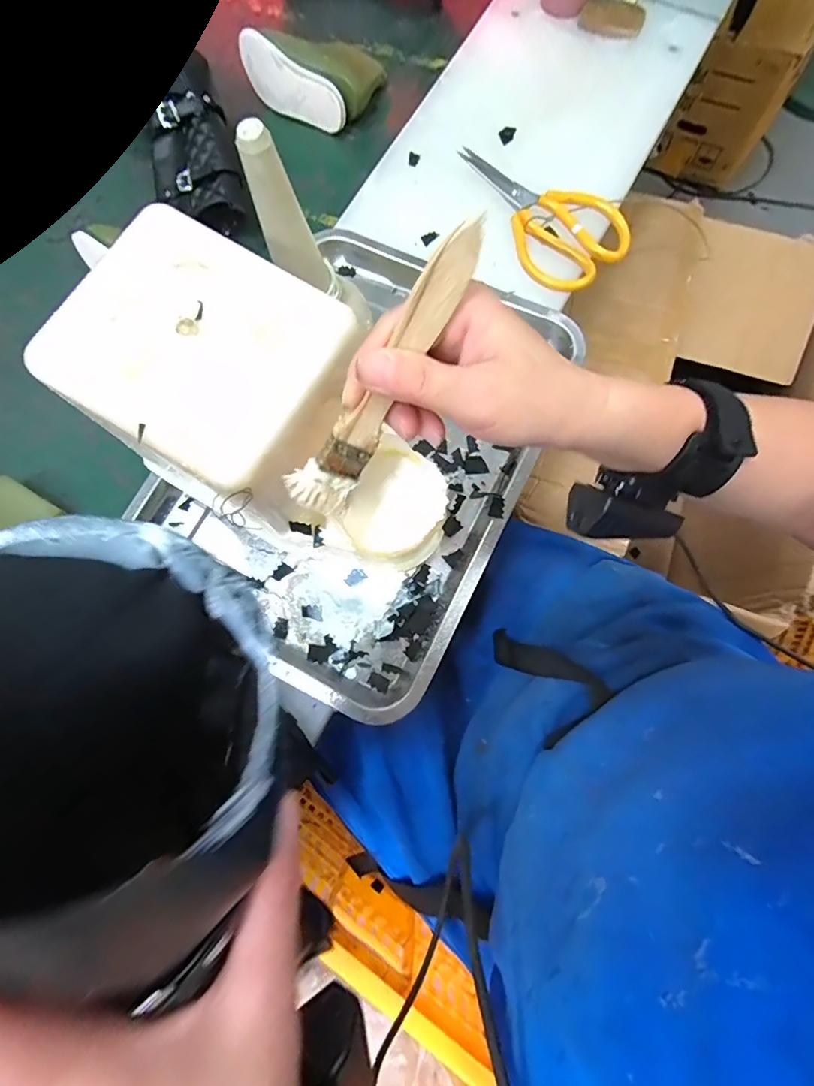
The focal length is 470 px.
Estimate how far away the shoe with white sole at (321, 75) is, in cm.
55.8
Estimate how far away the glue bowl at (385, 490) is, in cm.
37.8
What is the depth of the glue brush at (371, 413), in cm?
20.9
